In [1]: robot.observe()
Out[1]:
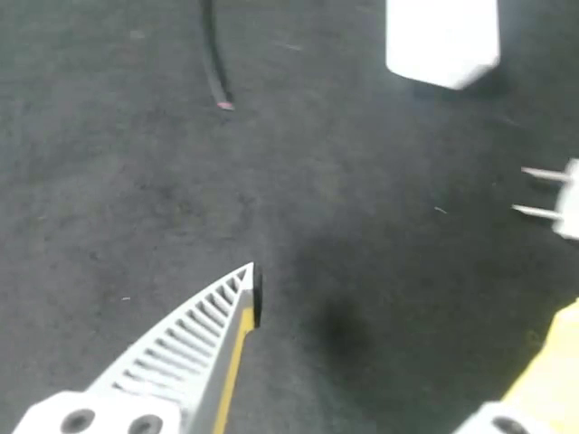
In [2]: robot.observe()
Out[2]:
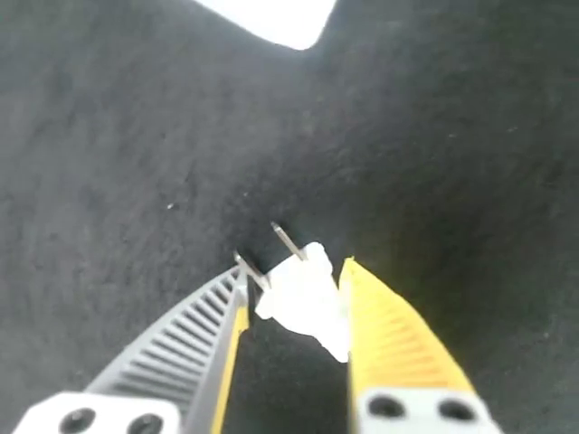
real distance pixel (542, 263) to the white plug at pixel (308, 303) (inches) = 2.8
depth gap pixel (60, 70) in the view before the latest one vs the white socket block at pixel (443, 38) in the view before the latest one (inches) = 1.7
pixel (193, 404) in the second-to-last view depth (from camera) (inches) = 3.2
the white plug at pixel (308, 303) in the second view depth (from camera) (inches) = 4.9
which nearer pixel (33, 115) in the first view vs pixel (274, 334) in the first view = pixel (274, 334) in the first view
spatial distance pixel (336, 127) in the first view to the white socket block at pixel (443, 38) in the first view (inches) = 1.9
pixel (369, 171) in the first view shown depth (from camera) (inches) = 6.2
